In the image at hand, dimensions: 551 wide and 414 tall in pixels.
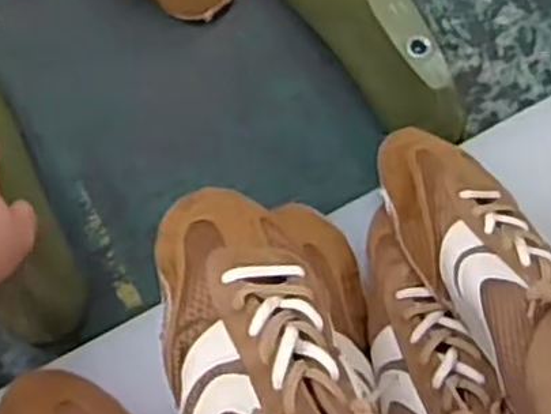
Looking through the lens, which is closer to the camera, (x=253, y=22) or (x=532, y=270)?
(x=532, y=270)

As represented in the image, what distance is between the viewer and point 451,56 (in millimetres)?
684

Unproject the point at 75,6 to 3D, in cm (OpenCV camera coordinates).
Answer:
(-15.8, -16.0, 73.0)

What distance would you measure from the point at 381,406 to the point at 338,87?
27.0cm

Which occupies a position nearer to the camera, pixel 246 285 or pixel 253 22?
pixel 246 285

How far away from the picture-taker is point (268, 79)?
0.70 metres

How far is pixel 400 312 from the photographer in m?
0.52

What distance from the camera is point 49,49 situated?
71.5 centimetres

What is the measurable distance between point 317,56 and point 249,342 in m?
0.34

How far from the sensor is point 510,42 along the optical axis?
68.6 cm

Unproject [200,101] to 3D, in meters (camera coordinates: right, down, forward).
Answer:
(-0.057, -0.082, 0.699)

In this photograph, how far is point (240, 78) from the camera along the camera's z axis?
2.301 feet

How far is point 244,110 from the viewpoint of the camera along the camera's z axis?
0.69 meters

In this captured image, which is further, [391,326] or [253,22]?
[253,22]

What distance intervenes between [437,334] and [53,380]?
22.8cm

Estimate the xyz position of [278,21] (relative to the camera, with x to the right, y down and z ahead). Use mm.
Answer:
(3, -147, 709)

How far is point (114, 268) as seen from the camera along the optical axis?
2.093 feet

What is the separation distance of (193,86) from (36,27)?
0.13 m

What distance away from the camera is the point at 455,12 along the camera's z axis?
699mm

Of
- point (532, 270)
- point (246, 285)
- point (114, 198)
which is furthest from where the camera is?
point (114, 198)

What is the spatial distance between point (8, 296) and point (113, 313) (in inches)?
3.08

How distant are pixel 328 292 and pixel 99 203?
21.5cm

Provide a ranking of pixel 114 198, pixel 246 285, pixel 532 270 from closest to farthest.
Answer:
pixel 246 285 < pixel 532 270 < pixel 114 198
